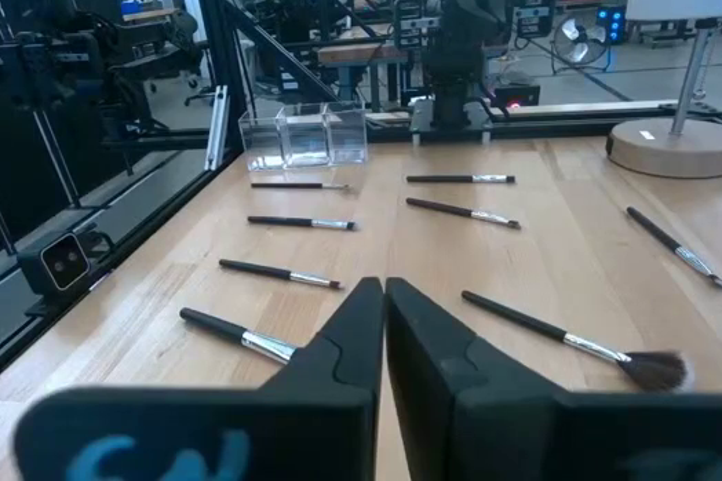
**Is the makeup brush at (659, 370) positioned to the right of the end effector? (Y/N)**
Y.

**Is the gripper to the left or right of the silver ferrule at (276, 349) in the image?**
Right.

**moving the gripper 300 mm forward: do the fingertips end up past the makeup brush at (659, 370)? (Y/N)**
Y.

